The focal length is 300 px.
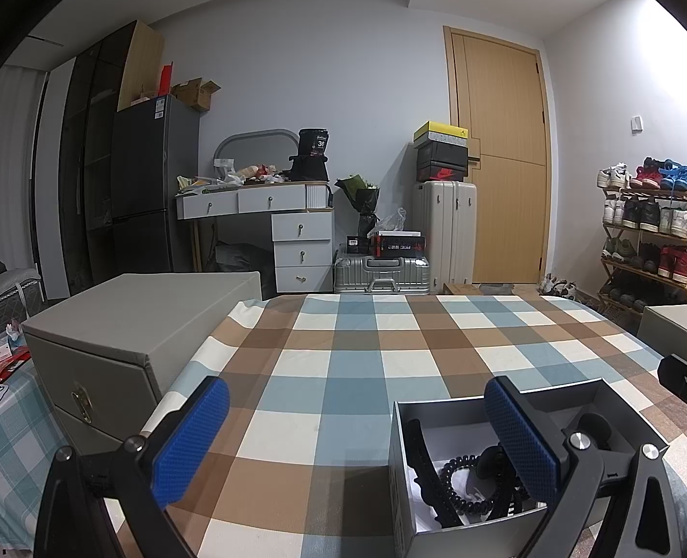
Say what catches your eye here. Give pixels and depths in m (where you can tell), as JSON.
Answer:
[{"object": "coiled black band", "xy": [458, 488]}, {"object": "door", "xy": [502, 158], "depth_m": 1.917}, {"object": "grey case", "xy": [128, 333], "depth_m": 0.303}, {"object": "shoe rack", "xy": [652, 236]}, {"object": "desk", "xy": [272, 199], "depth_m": 1.572}]

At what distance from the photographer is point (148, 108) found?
1.386 metres

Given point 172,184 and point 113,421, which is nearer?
point 113,421

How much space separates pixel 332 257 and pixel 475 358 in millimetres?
1410

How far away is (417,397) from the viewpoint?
27.2cm

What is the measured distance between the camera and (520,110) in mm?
1796

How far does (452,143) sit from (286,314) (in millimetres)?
1552

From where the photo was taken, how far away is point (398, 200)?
2.030 meters

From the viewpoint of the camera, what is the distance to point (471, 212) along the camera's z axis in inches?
60.71

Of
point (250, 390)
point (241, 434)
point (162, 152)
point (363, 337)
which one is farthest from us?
point (162, 152)

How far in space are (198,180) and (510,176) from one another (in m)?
2.249

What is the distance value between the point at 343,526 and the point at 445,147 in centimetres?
179.8

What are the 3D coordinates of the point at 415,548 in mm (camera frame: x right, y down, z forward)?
(29, 114, 86)

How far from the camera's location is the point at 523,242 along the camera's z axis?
207.9cm

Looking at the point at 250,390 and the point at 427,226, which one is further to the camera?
the point at 427,226

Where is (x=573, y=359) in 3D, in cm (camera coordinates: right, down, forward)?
(30.9, 10.5, 30.4)

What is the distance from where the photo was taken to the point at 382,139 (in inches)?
75.48

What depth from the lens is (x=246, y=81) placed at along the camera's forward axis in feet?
5.909
